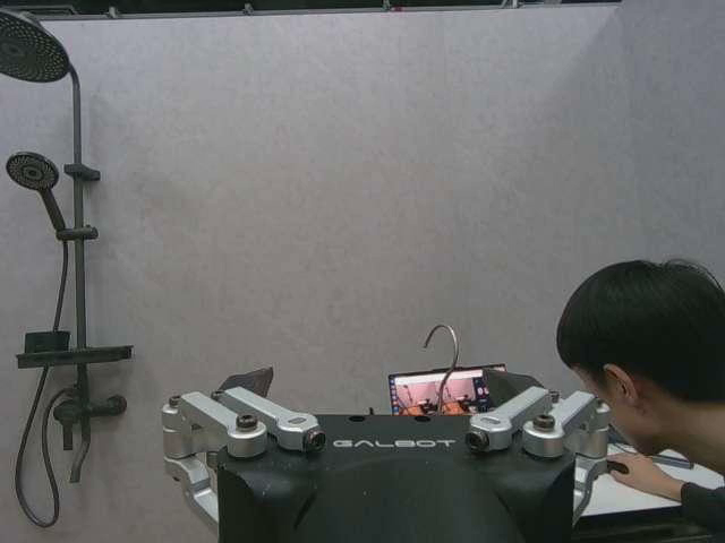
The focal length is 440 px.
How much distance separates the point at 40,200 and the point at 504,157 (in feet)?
4.995

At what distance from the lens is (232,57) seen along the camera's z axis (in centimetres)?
146.9

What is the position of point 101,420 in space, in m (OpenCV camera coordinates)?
(-0.793, 0.453, 1.364)

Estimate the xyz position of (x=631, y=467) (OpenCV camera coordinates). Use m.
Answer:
(0.650, 0.459, 1.040)

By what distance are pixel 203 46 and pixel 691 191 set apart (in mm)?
1597

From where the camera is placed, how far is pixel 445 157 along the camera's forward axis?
148.9 centimetres

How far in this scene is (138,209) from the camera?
1.418 metres

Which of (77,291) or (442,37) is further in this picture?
(442,37)

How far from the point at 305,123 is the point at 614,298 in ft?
3.799

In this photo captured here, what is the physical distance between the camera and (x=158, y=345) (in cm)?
139.1

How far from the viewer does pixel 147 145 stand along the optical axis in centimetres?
143.4

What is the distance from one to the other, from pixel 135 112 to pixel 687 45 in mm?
1702

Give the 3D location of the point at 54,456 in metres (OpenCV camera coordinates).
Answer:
(-0.924, 0.558, 1.343)

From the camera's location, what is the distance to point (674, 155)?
4.444 ft

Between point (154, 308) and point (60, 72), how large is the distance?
696 millimetres

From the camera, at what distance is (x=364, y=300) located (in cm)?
143.9

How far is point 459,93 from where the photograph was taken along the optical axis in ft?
4.945

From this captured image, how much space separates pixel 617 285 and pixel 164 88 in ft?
4.758

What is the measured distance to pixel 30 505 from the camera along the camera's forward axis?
4.371 ft

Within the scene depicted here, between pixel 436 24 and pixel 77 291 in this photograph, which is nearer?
pixel 77 291

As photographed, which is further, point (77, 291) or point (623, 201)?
point (623, 201)
